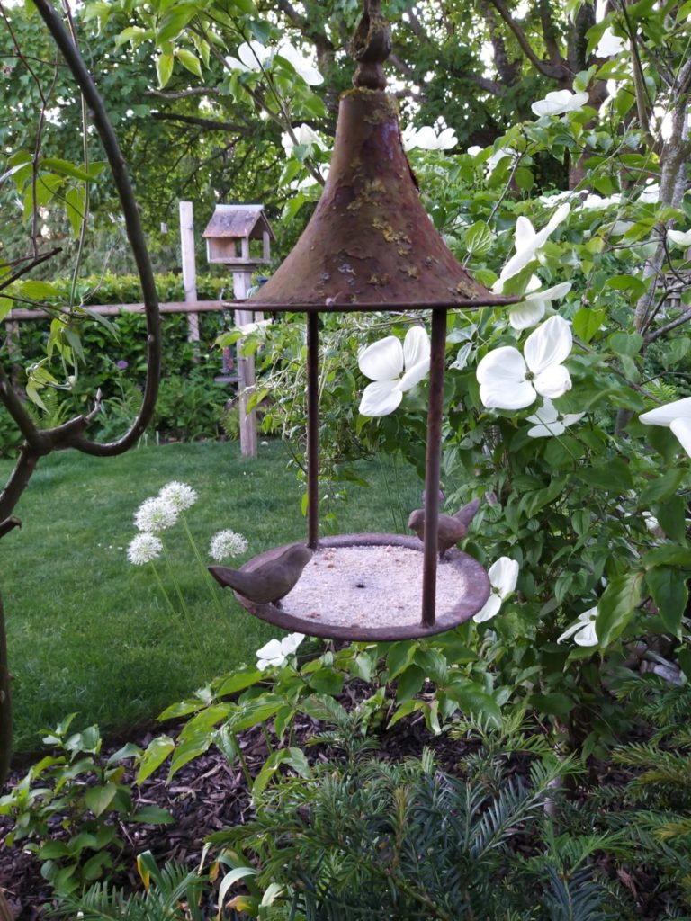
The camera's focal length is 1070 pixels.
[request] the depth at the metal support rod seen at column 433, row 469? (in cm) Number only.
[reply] 97.8
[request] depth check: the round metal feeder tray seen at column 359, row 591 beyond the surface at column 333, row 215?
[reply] Yes.
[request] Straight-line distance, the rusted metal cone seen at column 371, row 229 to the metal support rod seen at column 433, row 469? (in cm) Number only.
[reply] 22.3
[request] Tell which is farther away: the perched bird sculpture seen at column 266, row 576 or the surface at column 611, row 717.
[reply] surface at column 611, row 717
